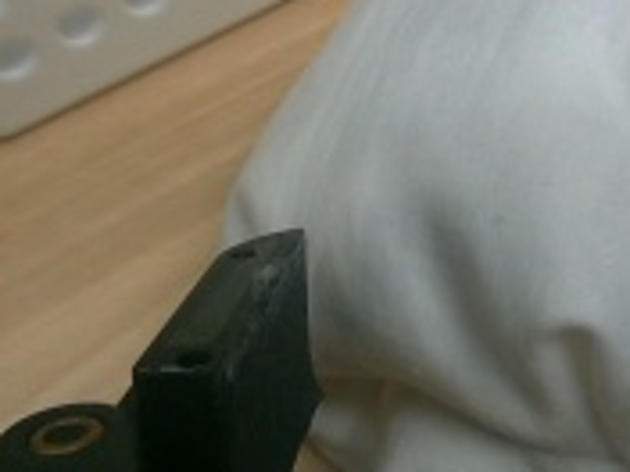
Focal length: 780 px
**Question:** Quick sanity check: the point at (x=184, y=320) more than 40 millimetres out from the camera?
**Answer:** yes

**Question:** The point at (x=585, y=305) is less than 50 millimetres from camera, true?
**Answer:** no

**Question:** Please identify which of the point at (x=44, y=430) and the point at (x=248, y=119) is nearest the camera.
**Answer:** the point at (x=44, y=430)

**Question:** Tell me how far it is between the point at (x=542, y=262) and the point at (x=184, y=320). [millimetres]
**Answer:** about 42 millimetres

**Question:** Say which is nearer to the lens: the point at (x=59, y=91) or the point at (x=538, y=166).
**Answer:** the point at (x=538, y=166)

